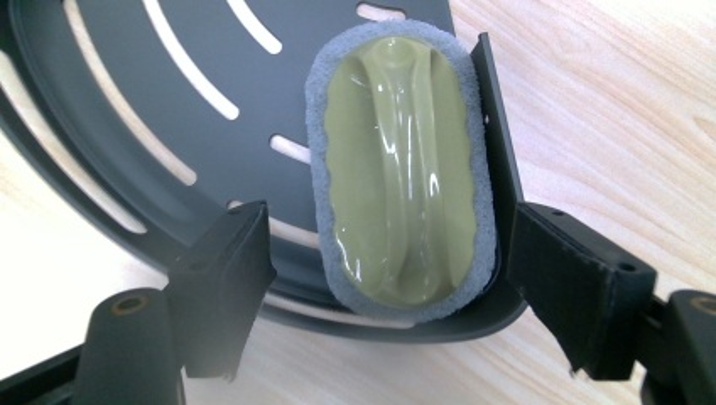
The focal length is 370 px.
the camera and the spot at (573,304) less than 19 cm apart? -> yes
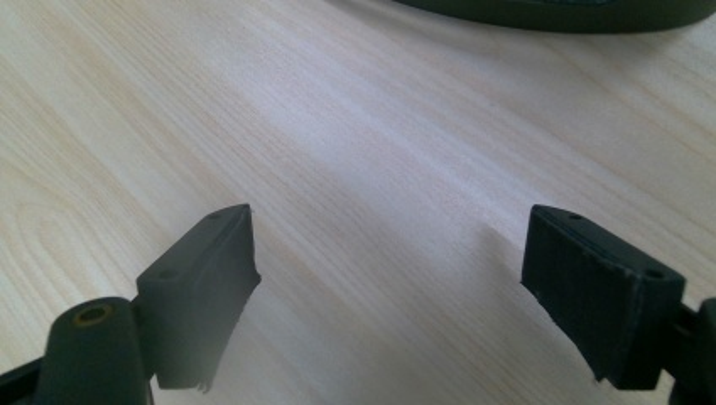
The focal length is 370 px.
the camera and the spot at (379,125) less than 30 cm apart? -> yes
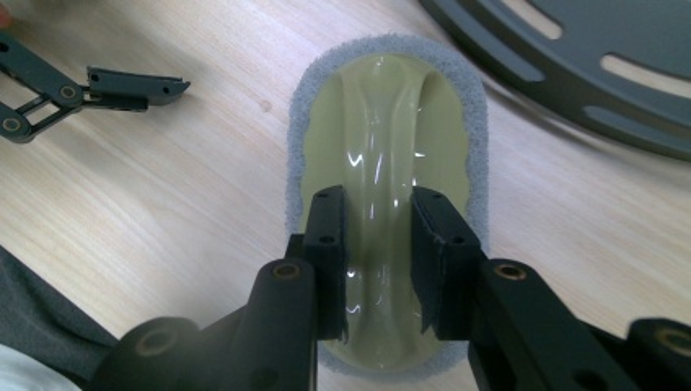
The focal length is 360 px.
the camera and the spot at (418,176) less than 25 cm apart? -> yes
